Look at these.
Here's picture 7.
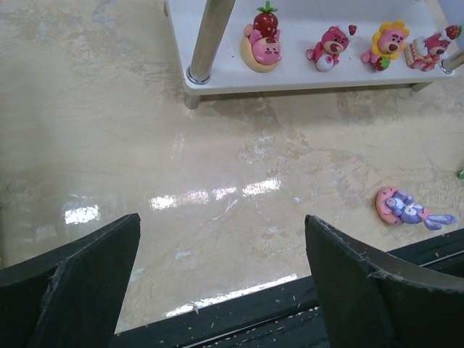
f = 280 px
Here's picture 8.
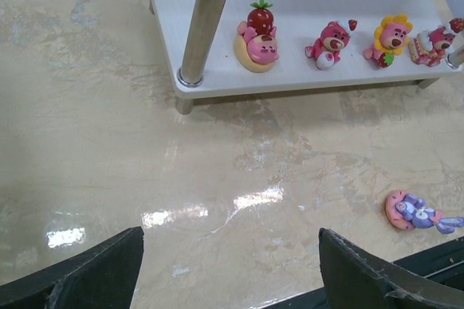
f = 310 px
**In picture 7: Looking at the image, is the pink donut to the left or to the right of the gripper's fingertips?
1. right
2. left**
1

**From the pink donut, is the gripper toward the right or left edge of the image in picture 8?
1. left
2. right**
1

